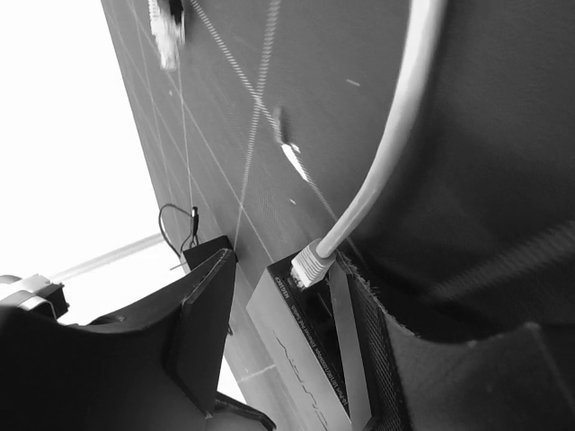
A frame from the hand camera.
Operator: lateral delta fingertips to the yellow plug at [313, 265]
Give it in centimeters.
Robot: 1.3 right
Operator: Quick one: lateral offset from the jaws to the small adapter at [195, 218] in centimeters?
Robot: 8.9 left
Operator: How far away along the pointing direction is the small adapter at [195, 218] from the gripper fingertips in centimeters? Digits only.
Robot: 13.6
